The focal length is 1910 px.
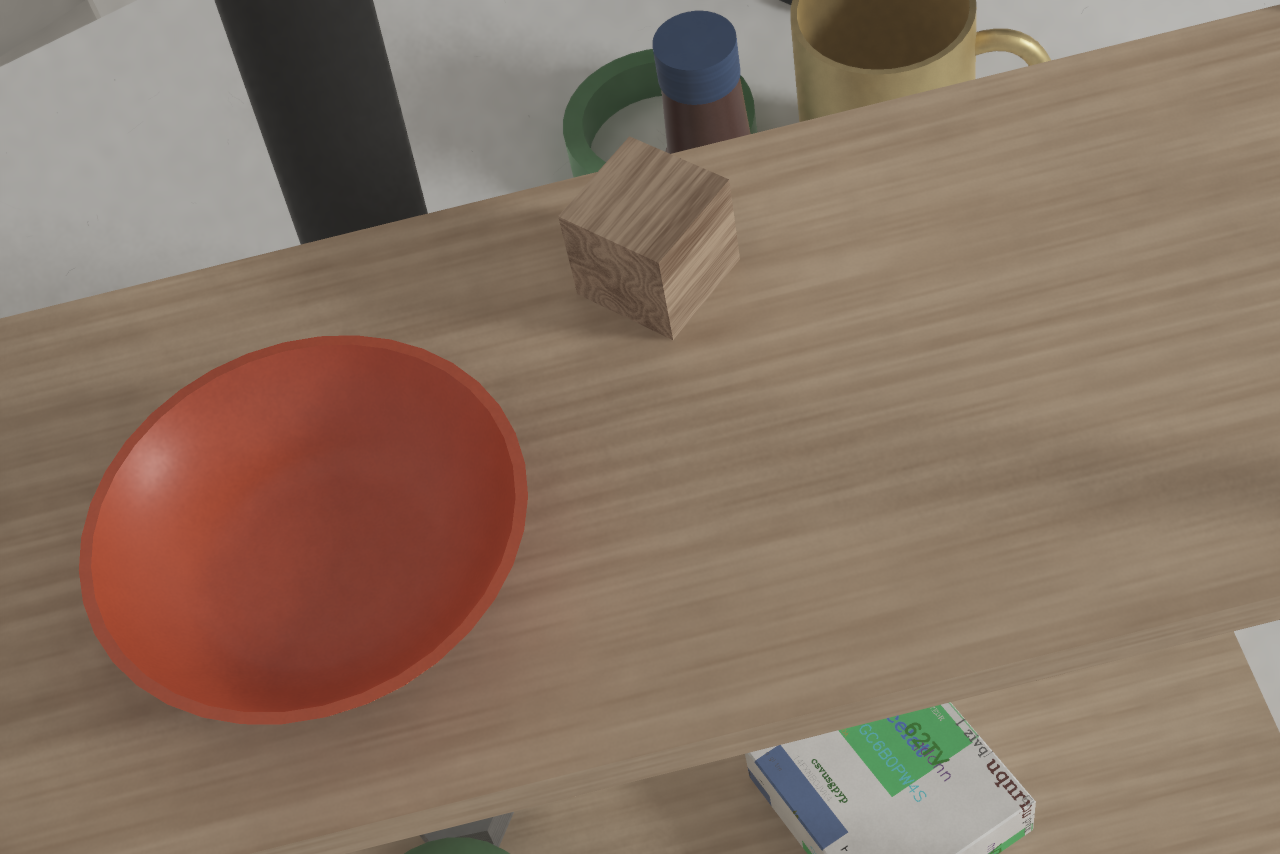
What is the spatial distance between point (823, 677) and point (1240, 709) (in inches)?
14.10

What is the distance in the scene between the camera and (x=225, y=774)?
1.456 feet

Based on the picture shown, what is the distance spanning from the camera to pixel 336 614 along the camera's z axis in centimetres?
46.0

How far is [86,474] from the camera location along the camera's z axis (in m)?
0.500

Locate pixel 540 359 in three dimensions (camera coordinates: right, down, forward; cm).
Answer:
(-2.6, -1.8, 50.2)

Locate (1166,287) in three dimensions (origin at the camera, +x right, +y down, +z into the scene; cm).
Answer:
(13.5, -3.6, 48.9)

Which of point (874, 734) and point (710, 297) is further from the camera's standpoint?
point (874, 734)

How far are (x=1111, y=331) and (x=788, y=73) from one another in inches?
20.68

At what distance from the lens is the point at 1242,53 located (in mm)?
532

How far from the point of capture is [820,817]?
2.313 feet

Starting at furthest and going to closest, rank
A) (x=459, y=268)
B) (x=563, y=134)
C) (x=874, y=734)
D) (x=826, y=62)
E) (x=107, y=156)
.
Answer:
(x=107, y=156) → (x=563, y=134) → (x=826, y=62) → (x=874, y=734) → (x=459, y=268)

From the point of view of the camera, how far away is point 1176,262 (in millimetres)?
494

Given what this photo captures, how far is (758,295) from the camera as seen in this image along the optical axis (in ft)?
1.657

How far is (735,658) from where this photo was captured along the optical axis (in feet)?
1.457

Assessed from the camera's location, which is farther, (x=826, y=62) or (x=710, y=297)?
(x=826, y=62)

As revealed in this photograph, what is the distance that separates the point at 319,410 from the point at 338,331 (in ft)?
0.118

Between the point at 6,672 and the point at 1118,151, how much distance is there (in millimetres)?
320
